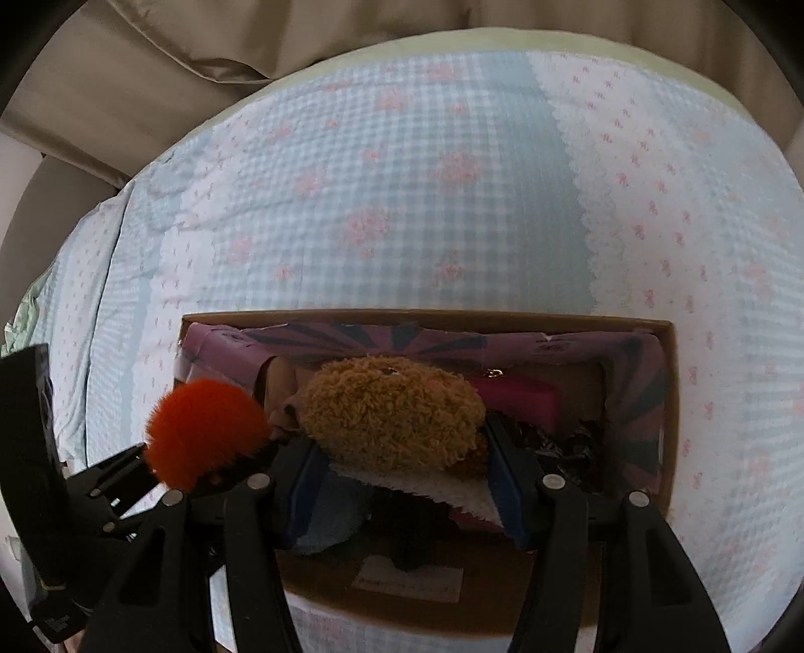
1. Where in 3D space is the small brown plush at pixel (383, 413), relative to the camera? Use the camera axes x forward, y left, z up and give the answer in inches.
4.0, 0.2, -1.0
